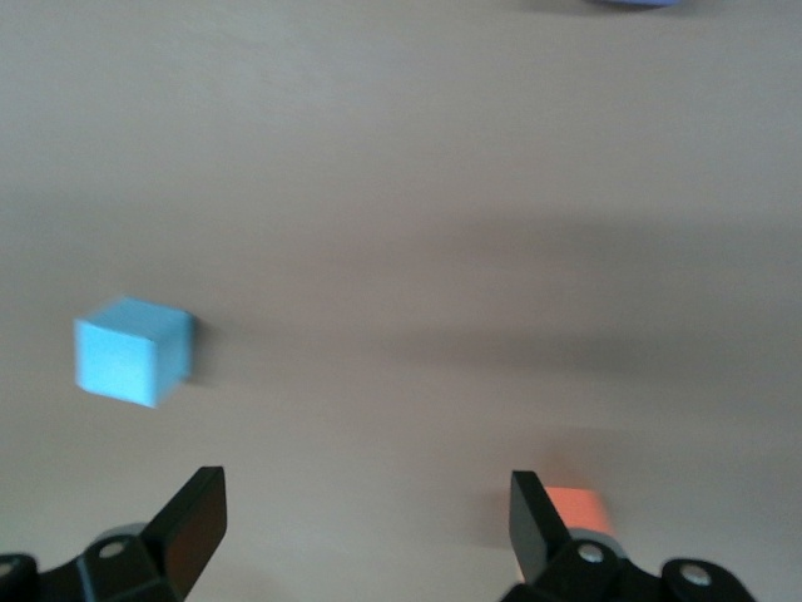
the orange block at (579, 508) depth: 42.7 centimetres
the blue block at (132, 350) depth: 37.3 centimetres
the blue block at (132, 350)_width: 9.7 centimetres
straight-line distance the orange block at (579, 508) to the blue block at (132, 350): 39.7 centimetres
